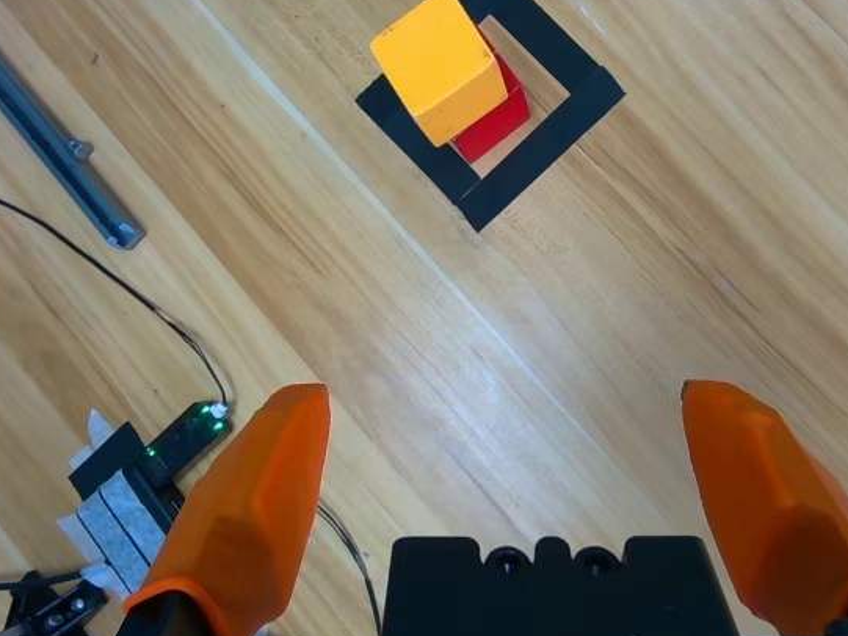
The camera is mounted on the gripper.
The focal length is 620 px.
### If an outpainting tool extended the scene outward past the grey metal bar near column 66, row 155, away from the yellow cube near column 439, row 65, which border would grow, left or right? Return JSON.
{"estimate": "left"}

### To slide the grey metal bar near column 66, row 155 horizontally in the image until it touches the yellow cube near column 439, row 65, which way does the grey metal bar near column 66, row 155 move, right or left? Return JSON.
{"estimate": "right"}

